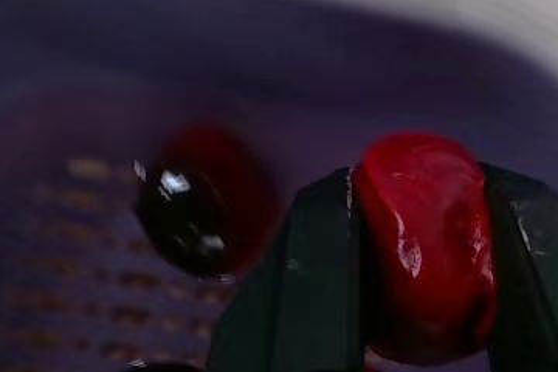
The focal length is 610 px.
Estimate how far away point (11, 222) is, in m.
0.14
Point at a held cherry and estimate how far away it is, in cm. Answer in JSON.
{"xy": [425, 245], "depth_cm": 7.1}
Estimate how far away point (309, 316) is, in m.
0.06
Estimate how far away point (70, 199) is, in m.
0.15
